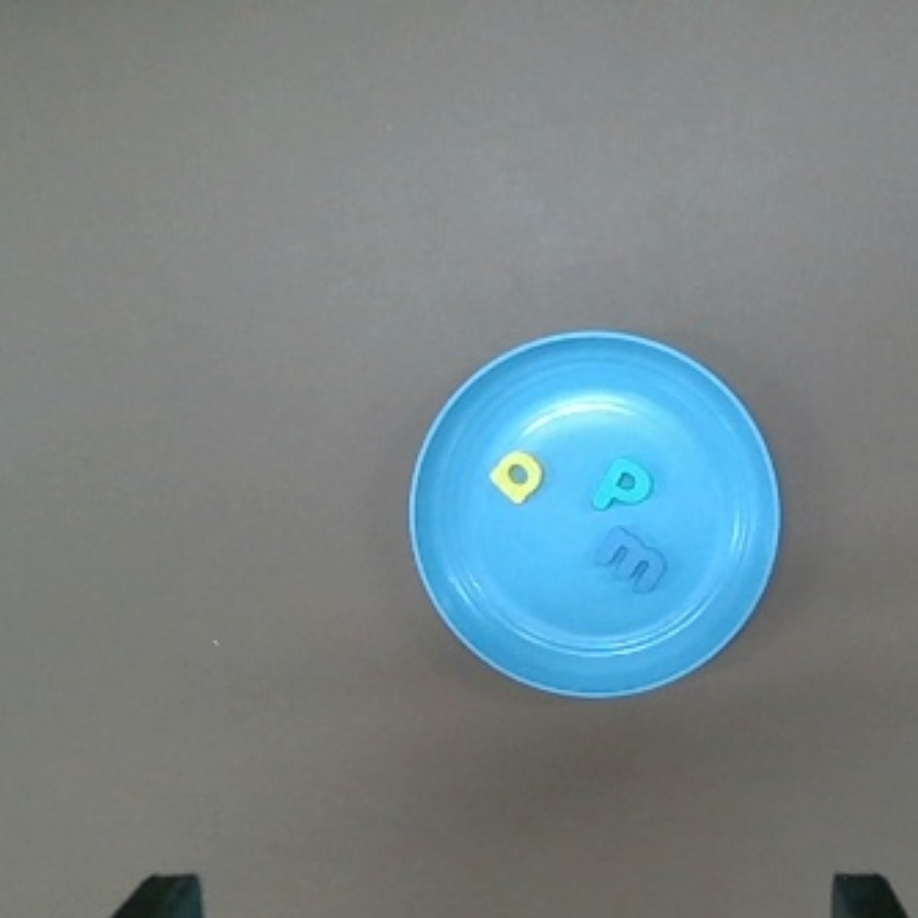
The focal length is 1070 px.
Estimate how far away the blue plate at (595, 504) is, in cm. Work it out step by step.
Actual span ≈ 19.7 cm
Opposite edges: (410, 515), (779, 515)
Apparent span = 779 - 410 = 369 px
Depth = focal length × actual span / apparent span = 1070 × 19.7 / 369 = 57.1 cm
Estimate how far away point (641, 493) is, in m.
0.583
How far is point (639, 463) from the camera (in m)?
0.583
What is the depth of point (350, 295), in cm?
58.4
